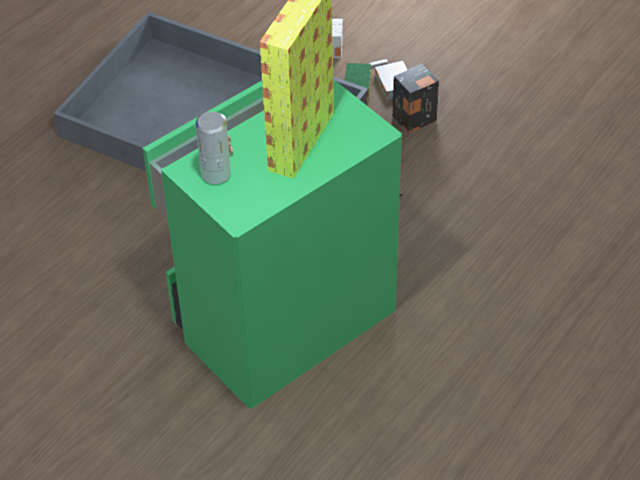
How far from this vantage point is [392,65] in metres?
3.536

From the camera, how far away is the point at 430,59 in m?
3.588

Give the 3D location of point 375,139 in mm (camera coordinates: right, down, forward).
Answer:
(101, -182, 2689)

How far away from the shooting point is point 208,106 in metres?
3.488

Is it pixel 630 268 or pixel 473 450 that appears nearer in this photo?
pixel 473 450

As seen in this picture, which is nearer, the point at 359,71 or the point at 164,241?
the point at 164,241

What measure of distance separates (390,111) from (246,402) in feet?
2.915

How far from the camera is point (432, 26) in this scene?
3.668m

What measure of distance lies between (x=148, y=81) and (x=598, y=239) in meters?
1.135

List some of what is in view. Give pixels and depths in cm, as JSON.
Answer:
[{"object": "box", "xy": [415, 98], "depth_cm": 334.8}]

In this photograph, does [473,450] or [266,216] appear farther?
[473,450]

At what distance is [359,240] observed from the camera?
110.75 inches

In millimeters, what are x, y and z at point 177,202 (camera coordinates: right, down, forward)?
(-256, -67, 2664)

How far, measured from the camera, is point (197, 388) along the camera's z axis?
295.5cm

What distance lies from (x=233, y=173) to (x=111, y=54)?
985 millimetres

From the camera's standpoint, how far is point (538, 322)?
3.051 metres

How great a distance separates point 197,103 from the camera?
3495mm

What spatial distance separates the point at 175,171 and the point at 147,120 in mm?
843
